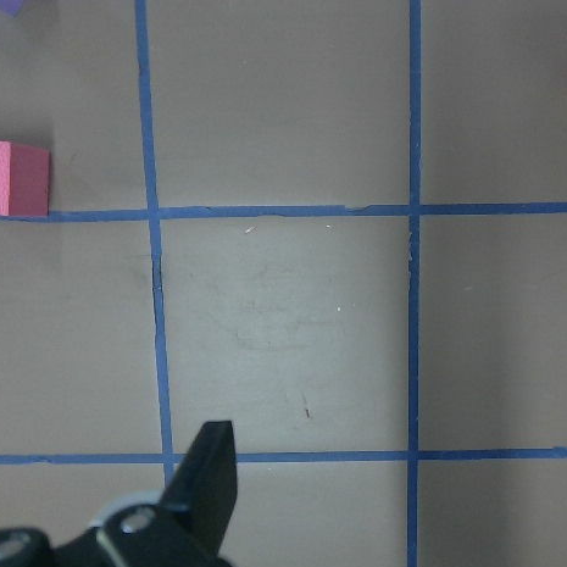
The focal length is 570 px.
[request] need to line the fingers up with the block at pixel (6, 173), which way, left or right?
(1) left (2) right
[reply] 1
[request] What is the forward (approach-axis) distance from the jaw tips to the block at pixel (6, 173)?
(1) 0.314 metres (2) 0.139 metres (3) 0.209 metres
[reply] 1
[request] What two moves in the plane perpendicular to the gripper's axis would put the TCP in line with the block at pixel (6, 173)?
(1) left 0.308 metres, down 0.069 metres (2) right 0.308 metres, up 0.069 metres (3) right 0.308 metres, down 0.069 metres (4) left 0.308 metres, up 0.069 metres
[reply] 4
